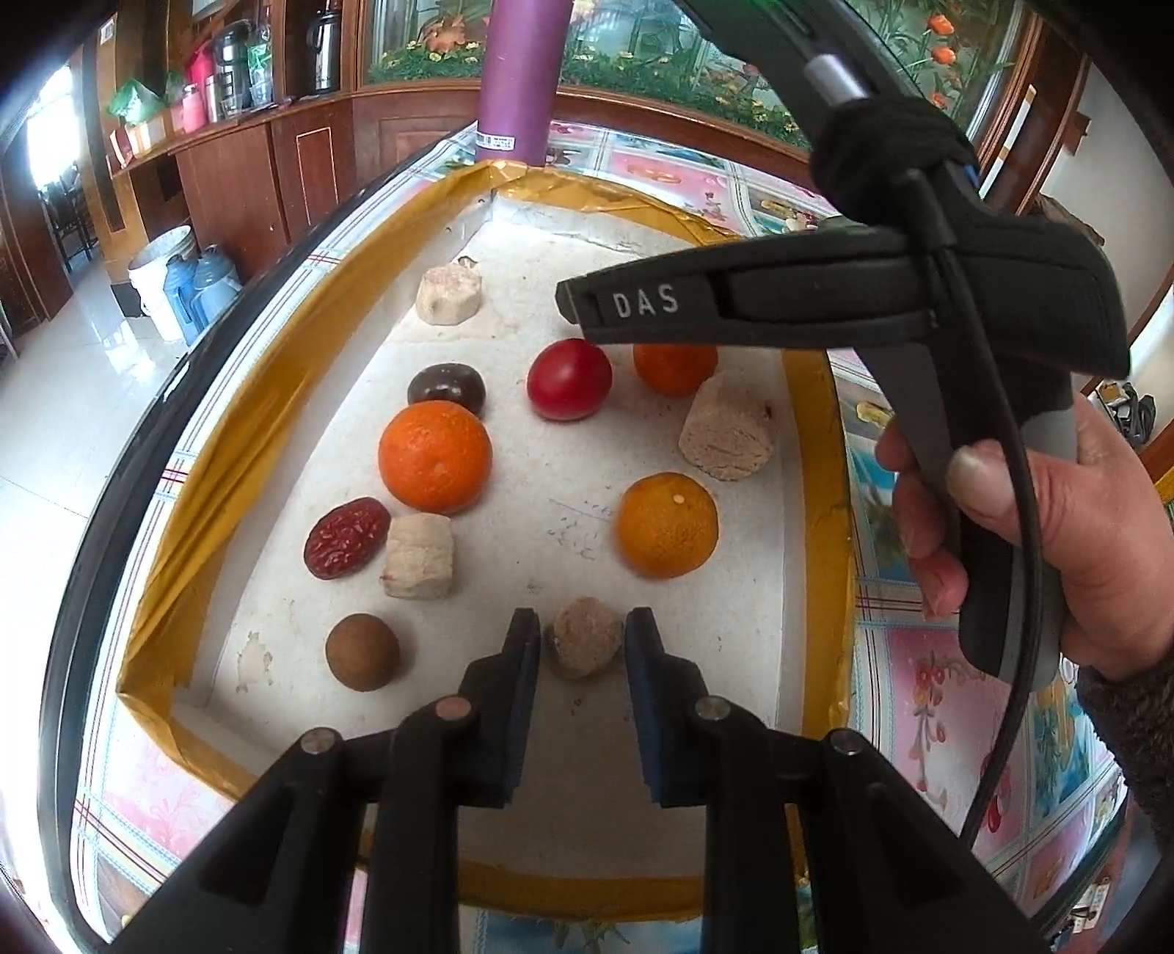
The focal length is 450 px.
Which of the red round fruit @ (x=569, y=380) or the brown ball could the wrist camera touch with a longer straight move?
the red round fruit

Using a camera frame where z increases straight out from the lens, is the z value of the brown ball smaller than that of the red round fruit @ (x=569, y=380)?
yes

If a scanner moves across this frame right to left, which of the red round fruit @ (x=569, y=380) or the brown ball gets scanned earlier?
the red round fruit

When shrinking the frame from the left edge only, which survives the crop longest, the brown ball or the red round fruit @ (x=569, y=380)?
the red round fruit

Would shoving the red jujube leftward bring it closer to the middle of the picture?
no

